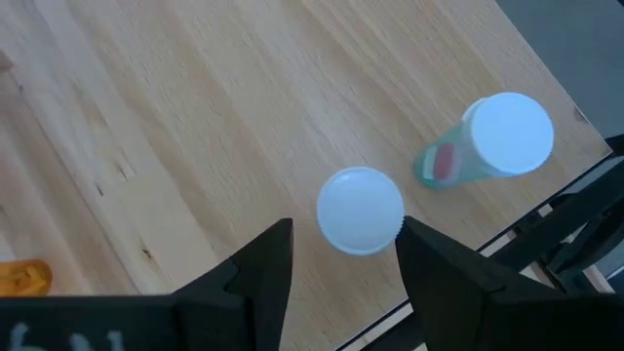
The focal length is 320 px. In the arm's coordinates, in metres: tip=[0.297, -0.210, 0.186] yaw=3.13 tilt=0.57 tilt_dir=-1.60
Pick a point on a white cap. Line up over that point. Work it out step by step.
White cap: pixel (359, 211)
Spot straight below the gripper: (346, 232)
Error right in the image ~ 0.002 m
Error up in the image ~ 0.005 m
Image right, in the arm's axes = (cos(yaw), sin(yaw)) = (cos(3.13), sin(3.13)) = (-1.000, 0.012)
Image up, in the arm's axes = (-sin(yaw), cos(yaw)) = (-0.012, -1.000)
Move = error right * image right + error up * image up = 0.002 * (-1.000, 0.012) + 0.005 * (-0.012, -1.000) = (-0.002, -0.005) m
New position = tip + move = (0.297, -0.210) + (-0.002, -0.005) = (0.295, -0.215) m
Distance to move = sqrt((-0.002)**2 + (-0.005)**2) = 0.005 m
Lined up to begin with (within 0.02 m)? 0.005 < 0.02, so yes
